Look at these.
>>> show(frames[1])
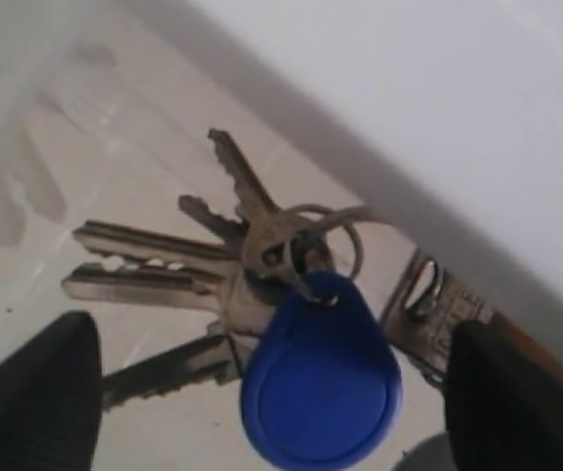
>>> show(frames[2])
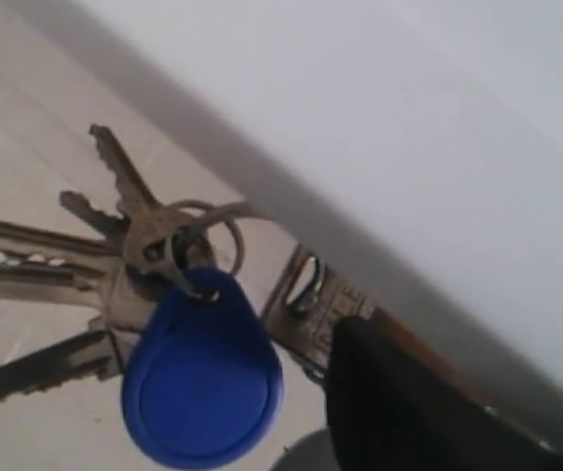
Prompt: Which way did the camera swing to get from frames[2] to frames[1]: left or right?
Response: left

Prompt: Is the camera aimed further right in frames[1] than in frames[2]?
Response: no

